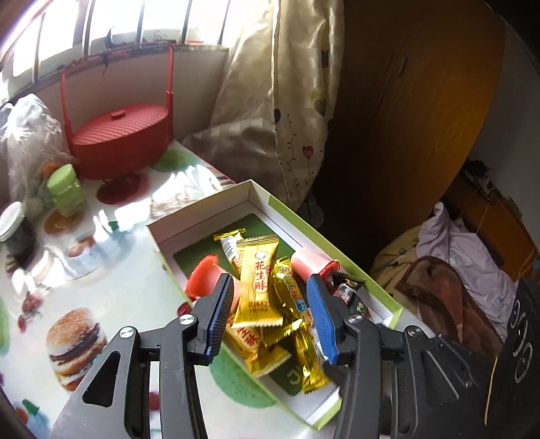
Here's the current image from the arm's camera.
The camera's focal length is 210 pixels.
1. how far away is the spot at (364, 281) from the camera in this shot
A: 0.321 m B: 0.195 m
B
2. What's the distance to the spot at (341, 336) from the camera position?
A: 0.016 m B: 0.033 m C: 0.070 m D: 0.147 m
C
3. Between the spot at (116, 288) and the spot at (312, 62), how much farther out is the latter?
A: 0.254 m B: 0.376 m C: 0.555 m
A
4. how far apart the spot at (364, 281) and the spot at (341, 336)
A: 0.144 m B: 0.078 m
A
5. What's the range from the camera to the spot at (272, 77)?
A: 0.712 m B: 0.447 m C: 0.176 m D: 0.280 m
B
